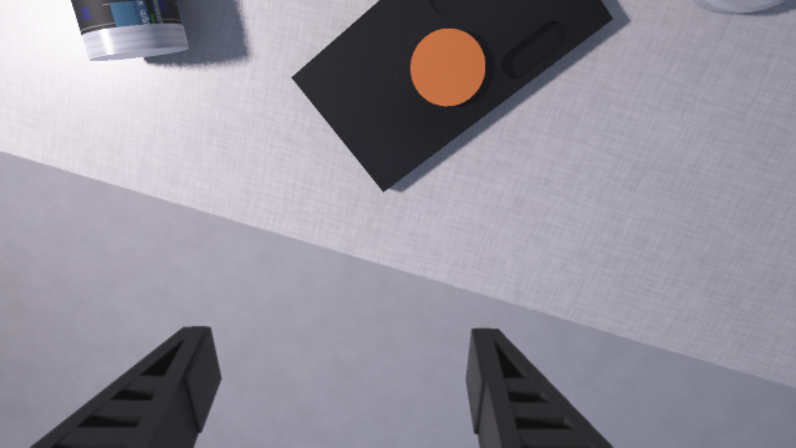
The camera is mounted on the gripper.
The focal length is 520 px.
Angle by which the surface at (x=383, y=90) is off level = 0°
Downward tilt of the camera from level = 72°
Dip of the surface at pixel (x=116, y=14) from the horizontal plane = 16°
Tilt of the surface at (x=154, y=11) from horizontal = 58°
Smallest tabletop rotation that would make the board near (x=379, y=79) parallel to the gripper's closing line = 39°
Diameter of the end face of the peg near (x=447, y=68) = 5.1 cm
